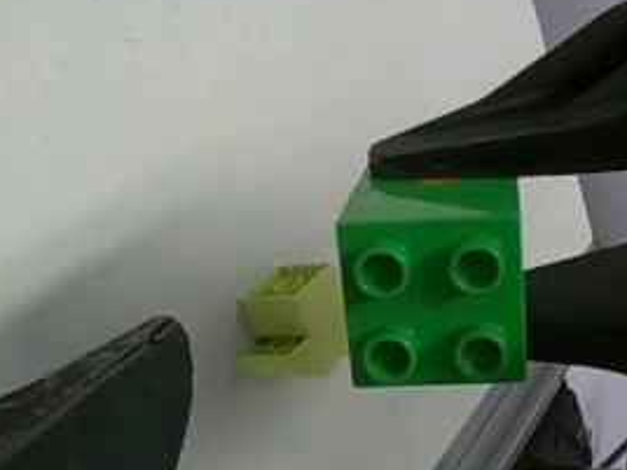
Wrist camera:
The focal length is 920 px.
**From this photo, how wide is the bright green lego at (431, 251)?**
roughly 3.1 cm

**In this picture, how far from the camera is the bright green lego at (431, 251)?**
It's 15.7 cm away.

